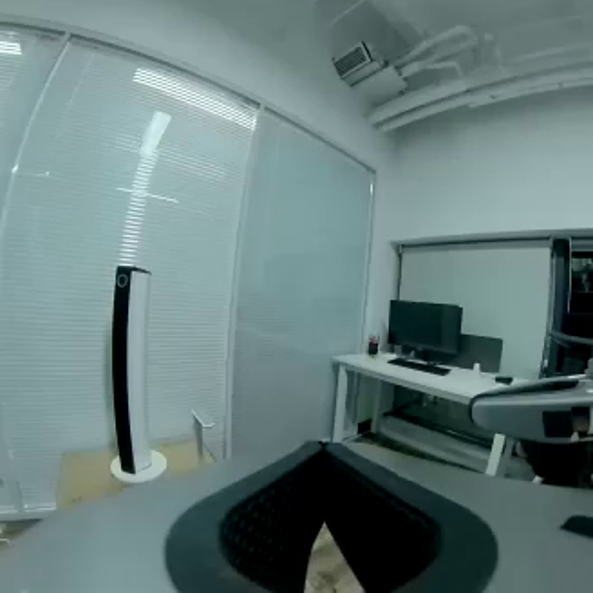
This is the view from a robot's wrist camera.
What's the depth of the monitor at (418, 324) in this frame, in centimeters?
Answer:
204.4 cm.
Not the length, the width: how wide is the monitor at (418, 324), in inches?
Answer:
14.1 in.
